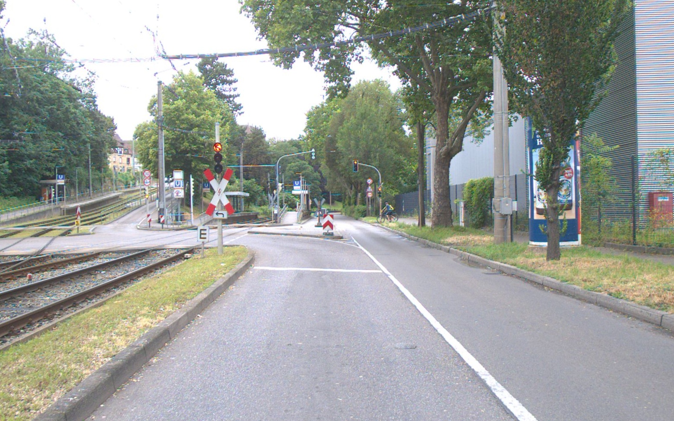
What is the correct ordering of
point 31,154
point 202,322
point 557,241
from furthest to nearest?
point 31,154, point 557,241, point 202,322

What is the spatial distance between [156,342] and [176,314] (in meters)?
1.64

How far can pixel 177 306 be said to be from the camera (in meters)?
9.17

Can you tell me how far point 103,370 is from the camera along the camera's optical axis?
5.79 metres

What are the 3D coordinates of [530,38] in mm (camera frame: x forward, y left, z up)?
(15352, -4298, 3629)

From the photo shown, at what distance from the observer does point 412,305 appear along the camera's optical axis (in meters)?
10.7

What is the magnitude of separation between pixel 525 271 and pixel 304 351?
9.61 metres

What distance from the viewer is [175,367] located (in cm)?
647

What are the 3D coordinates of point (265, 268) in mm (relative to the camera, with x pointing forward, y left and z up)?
(16286, 1671, -1282)

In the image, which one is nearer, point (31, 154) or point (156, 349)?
point (156, 349)

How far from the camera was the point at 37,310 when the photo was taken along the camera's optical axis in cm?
1120

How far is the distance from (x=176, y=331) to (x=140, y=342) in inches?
32.7

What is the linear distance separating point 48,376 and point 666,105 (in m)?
26.1

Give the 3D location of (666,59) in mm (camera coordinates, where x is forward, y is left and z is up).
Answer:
(26460, -12571, 5481)

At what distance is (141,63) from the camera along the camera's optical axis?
891 inches

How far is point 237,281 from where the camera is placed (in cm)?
1318

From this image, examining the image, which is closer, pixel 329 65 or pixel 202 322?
pixel 202 322

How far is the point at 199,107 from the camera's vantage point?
7230cm

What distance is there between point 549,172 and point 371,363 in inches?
405

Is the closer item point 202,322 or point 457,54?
point 202,322

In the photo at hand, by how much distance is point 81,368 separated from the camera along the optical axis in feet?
19.3

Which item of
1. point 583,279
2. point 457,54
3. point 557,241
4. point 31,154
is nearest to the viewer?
point 583,279

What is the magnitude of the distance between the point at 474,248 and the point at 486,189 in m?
17.1
